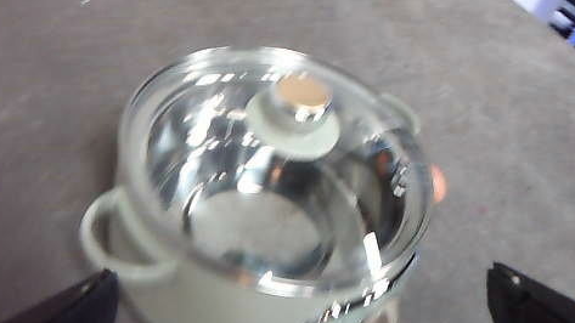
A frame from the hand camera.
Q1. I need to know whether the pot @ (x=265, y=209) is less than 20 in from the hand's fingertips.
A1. yes

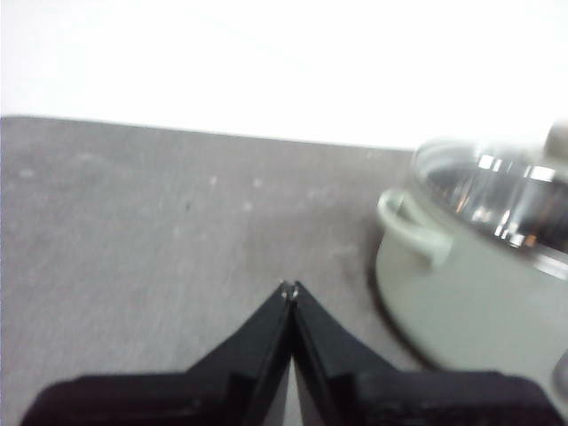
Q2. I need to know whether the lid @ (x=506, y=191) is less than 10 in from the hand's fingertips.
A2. no

